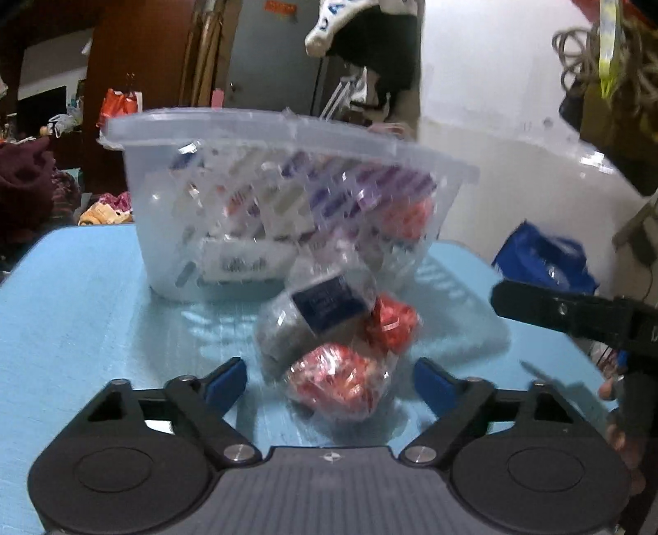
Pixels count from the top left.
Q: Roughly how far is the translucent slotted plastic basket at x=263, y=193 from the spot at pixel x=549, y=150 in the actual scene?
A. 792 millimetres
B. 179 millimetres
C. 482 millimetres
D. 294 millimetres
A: A.
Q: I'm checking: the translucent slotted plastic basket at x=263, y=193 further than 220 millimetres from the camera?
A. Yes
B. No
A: B.
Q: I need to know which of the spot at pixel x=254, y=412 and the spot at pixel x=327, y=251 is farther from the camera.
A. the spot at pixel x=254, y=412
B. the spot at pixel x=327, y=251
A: B.
